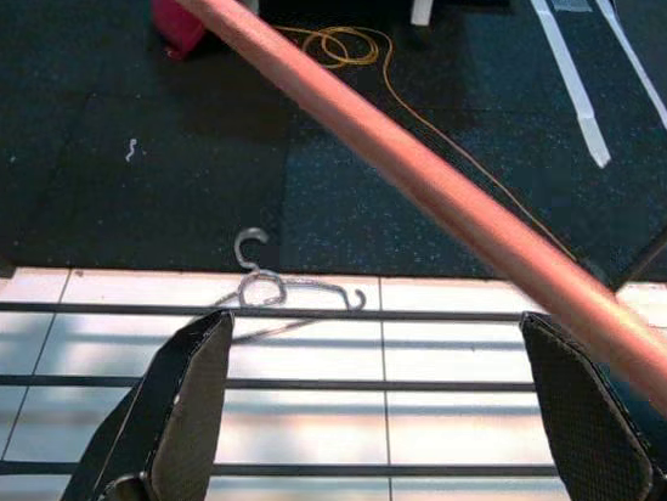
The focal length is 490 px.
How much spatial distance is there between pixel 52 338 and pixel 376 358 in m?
0.524

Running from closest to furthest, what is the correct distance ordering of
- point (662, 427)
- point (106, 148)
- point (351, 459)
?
point (662, 427)
point (351, 459)
point (106, 148)

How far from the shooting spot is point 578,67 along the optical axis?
1.245 meters

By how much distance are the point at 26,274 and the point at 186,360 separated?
0.913 metres

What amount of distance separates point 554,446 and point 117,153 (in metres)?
1.057

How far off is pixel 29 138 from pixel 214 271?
52.7cm

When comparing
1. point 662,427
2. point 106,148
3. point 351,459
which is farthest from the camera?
point 106,148

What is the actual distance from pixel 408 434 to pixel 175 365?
2.328ft

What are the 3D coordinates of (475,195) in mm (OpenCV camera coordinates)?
(39, -15, 135)

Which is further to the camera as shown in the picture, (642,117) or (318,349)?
(642,117)

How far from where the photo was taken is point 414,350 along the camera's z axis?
802 millimetres

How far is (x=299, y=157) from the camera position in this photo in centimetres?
101.3

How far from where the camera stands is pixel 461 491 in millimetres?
688

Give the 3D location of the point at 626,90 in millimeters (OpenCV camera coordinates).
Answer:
(721, -394, 1196)

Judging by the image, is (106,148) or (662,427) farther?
(106,148)

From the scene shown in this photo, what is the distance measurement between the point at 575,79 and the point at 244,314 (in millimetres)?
1026

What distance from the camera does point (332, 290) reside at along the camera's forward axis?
0.854m

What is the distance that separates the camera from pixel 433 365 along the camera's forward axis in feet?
2.594

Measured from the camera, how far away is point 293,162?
1006 mm

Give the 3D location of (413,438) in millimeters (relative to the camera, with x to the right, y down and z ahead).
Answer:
(120, 281, 727)

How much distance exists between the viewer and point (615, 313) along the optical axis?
3.24 inches

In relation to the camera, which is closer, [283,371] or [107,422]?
[107,422]

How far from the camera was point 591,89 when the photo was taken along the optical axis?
119.8 cm
